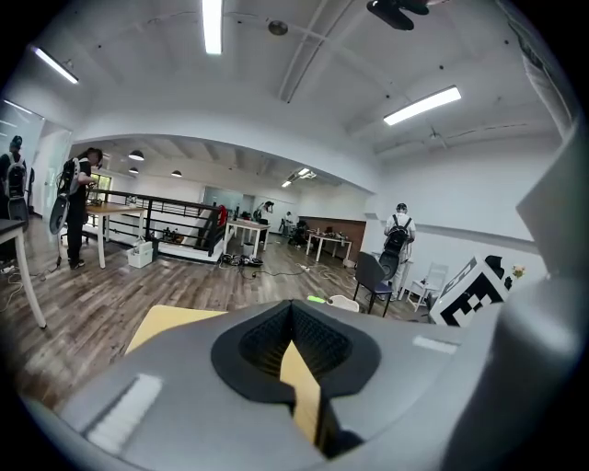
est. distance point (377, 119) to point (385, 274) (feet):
10.4
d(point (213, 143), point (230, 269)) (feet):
8.1
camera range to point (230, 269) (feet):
7.7
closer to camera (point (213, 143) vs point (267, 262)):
point (213, 143)
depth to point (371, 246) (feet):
11.9
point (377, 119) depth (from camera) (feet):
7.3
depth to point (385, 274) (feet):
4.6
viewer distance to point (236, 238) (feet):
16.9
